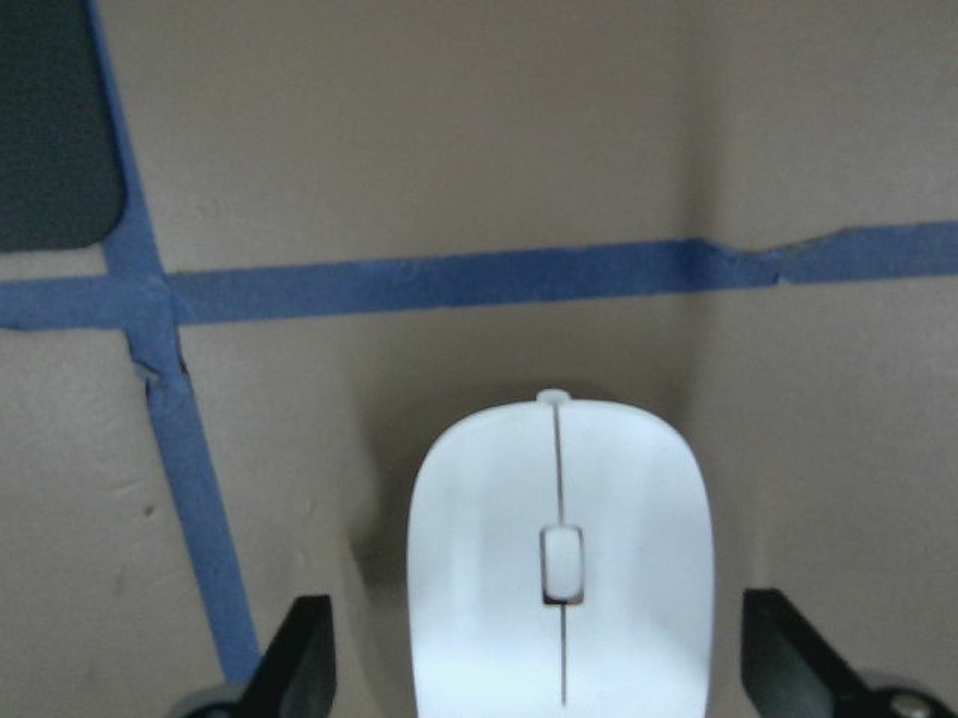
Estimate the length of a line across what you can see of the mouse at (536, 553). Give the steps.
Physical size ≈ 5.6 cm
Endpoints: (407, 553), (713, 553)
Size in the image = 713 - 407 = 306 px
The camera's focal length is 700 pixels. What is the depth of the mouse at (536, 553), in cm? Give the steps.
Distance from the camera = focal length * physical size / size in the image = 700 * 5.6 / 306 = 12.8 cm
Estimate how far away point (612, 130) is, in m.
0.116
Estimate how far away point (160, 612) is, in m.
0.157
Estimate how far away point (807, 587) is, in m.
0.153
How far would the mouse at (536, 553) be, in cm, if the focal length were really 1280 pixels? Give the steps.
Distance from the camera = focal length * physical size / size in the image = 1280 * 5.6 / 306 = 23.4 cm
